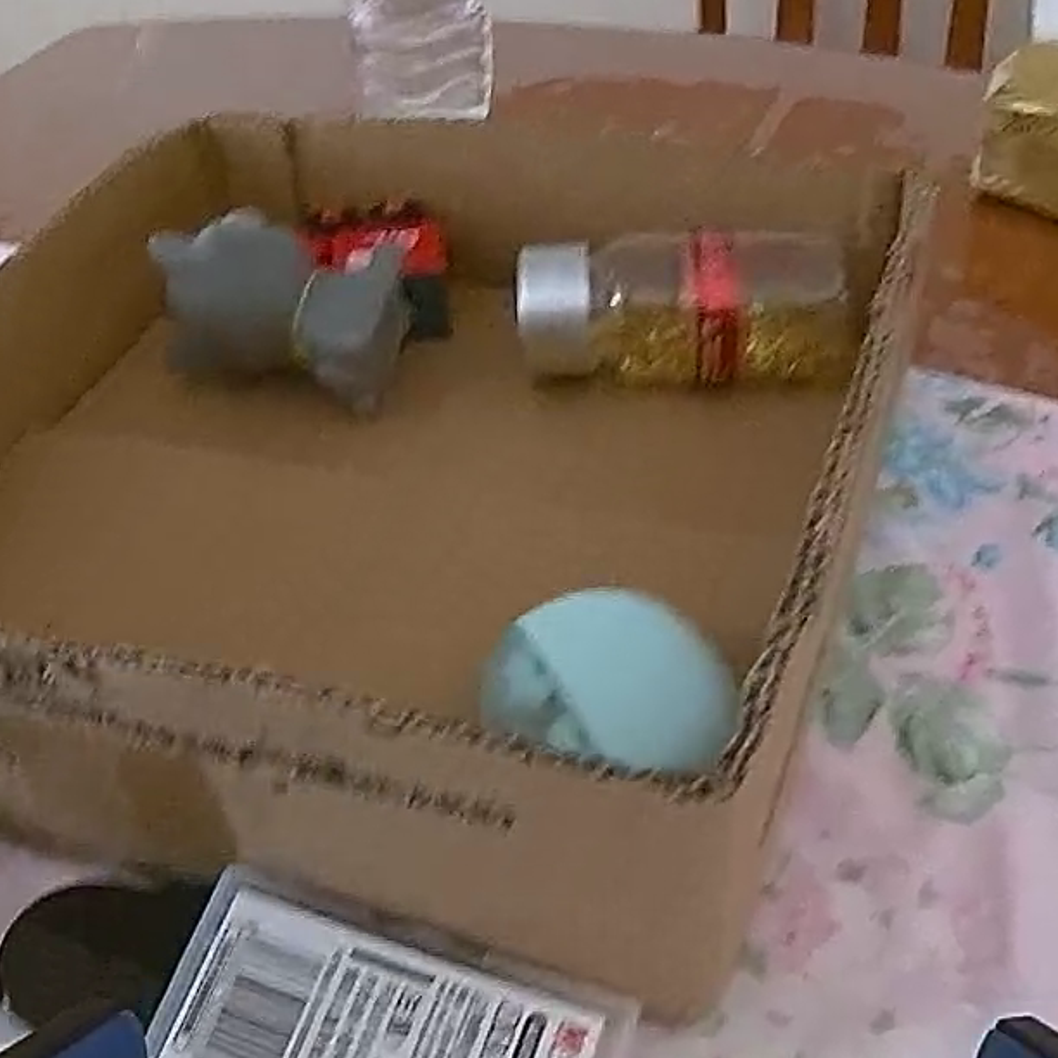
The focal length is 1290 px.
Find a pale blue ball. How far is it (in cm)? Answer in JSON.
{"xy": [623, 680], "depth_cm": 26.1}
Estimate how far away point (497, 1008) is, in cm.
23.7
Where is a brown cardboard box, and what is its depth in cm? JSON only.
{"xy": [94, 602], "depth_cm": 32.0}
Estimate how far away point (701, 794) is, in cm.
19.2
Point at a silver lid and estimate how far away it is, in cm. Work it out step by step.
Location: (555, 274)
Edges: (550, 244), (559, 376)
Size in the image = √((559 - 550)² + (376 - 244)²) = 132 px
Real size ≈ 3.8 cm
Depth = focal length × real size / size in the image = 1290 × 3.8 / 132 = 37.1 cm
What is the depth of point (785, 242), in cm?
34.1
